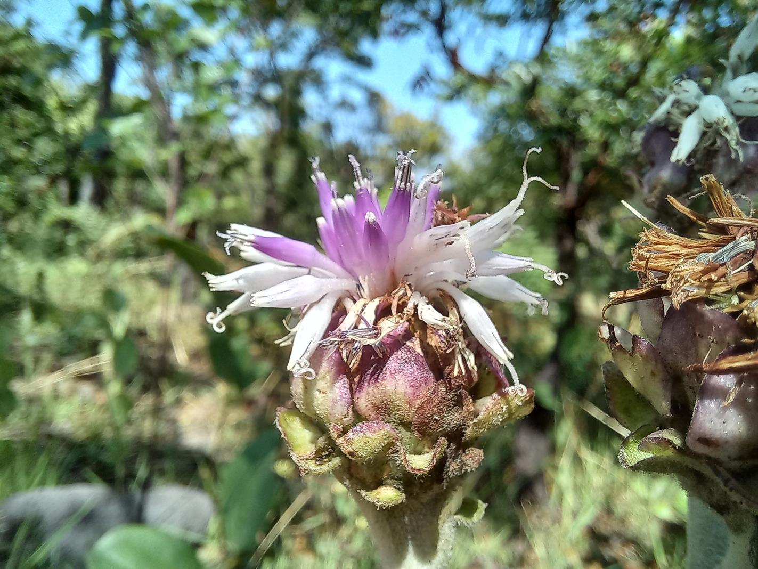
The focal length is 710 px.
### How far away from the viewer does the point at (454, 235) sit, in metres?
0.295 metres.

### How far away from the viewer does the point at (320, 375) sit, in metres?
0.287 metres.

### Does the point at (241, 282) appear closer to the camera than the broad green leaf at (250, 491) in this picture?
Yes.

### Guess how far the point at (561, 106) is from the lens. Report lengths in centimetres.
51.3 centimetres.

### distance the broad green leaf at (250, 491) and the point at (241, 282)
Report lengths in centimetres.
21.1 centimetres.

